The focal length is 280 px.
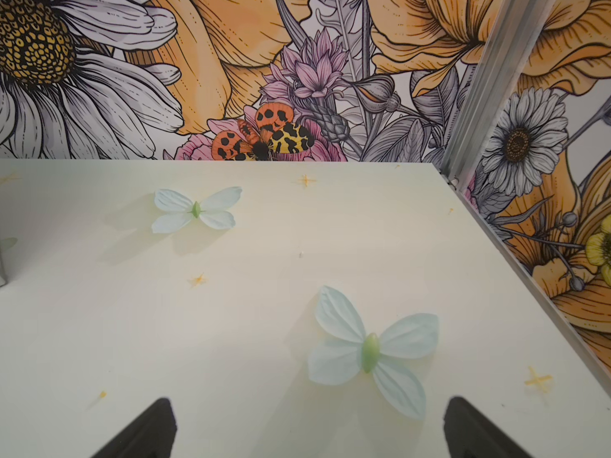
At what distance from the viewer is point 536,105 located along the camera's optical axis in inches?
13.56

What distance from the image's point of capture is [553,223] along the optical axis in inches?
12.59

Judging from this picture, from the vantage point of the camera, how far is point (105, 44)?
0.345 metres

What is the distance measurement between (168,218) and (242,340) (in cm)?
17.7

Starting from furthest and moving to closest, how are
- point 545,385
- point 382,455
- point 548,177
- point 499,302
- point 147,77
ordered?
point 147,77, point 548,177, point 499,302, point 545,385, point 382,455

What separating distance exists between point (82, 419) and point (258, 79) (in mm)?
371

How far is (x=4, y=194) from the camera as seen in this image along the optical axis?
1.122 feet

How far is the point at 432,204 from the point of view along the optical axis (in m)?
0.367

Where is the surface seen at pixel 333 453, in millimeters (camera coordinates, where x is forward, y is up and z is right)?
(166, -131, 18)

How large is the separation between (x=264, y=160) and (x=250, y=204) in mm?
124

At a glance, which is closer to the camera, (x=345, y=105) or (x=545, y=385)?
(x=545, y=385)

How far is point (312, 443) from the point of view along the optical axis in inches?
6.65

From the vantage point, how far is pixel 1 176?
368 mm

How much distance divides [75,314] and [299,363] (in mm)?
191

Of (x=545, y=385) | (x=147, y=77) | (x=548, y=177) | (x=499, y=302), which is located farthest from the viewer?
(x=147, y=77)

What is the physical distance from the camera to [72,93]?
1.213 feet

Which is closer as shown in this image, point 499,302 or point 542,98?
point 499,302

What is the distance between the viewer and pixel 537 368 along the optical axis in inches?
8.29

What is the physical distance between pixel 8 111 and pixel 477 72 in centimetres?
62.5

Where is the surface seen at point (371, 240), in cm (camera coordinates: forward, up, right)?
(31.2, -1.3, 7.4)

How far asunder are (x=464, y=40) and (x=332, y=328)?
38.6 centimetres

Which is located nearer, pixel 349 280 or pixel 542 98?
pixel 349 280

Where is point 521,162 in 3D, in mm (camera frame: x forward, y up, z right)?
(365, 80, 281)
